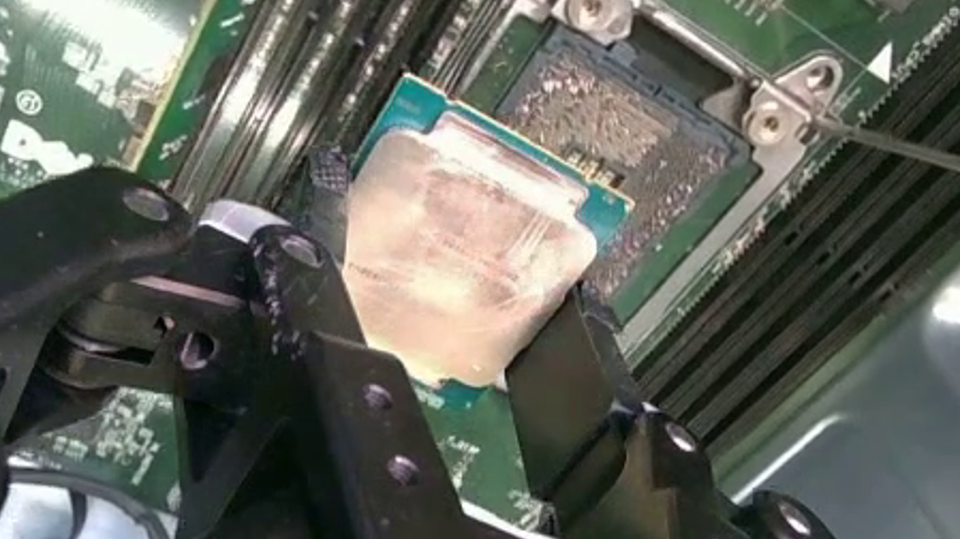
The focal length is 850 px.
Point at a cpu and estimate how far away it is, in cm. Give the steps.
Location: (462, 242)
Edge pixels: (351, 189), (554, 307)
Size in pixels = √((554 − 351)² + (307 − 189)²) = 235 px
Physical size ≈ 4.1 cm
Depth = focal length × physical size ÷ size in pixels = 850 × 4.1 ÷ 235 = 14.8 cm
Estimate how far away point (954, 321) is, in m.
0.197
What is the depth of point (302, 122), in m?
0.177
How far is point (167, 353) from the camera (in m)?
0.104
